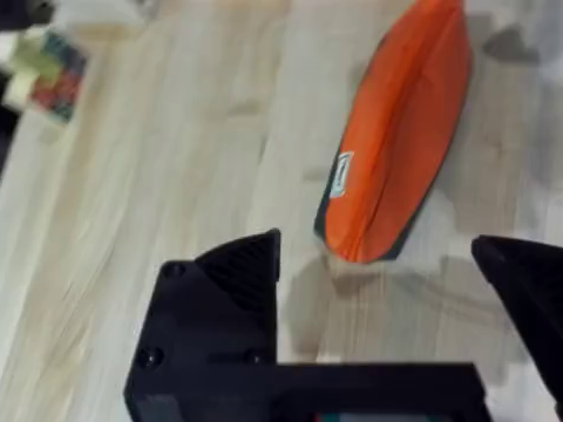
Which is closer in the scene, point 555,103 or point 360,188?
point 360,188

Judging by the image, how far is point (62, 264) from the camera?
451 mm

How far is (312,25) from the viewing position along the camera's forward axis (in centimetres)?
44.3

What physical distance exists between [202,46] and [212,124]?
9.7 cm

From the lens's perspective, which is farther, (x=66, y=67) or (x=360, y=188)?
(x=66, y=67)

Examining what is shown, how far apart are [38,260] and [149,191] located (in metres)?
0.15

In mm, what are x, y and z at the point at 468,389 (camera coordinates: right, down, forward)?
(44, 42, 100)

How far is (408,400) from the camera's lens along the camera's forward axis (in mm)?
100

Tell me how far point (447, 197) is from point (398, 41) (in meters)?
0.14

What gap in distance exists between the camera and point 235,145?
0.43m

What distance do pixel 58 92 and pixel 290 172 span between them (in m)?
0.28

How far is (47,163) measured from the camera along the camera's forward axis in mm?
489

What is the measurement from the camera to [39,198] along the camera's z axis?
47.9cm

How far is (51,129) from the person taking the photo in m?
0.50

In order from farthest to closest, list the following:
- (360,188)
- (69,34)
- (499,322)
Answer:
1. (69,34)
2. (499,322)
3. (360,188)

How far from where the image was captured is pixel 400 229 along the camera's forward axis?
1.096 ft

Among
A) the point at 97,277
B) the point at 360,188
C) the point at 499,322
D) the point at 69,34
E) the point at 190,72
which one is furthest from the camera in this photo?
the point at 69,34

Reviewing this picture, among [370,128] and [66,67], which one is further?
[66,67]

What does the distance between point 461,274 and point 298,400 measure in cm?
28.3

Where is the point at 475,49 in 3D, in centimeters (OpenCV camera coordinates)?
(17.7, -14.7, 39.2)

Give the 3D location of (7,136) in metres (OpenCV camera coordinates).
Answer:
(-0.884, -0.240, 1.379)

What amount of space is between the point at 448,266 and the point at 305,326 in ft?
0.43

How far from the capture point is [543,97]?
14.45 inches
